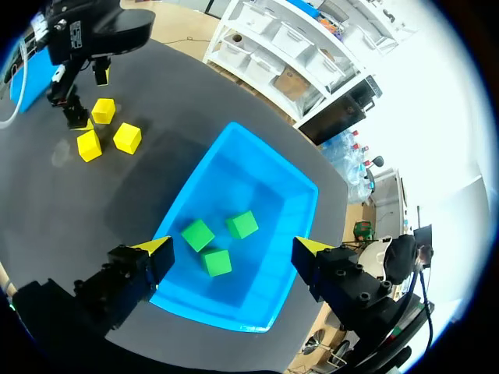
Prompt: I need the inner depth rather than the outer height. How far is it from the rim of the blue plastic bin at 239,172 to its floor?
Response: About 69 mm

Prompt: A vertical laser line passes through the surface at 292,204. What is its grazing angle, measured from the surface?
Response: About 7°

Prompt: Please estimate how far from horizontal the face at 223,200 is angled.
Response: About 1°

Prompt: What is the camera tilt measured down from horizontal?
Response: About 57°

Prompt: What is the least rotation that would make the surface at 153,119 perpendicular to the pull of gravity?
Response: About 0°

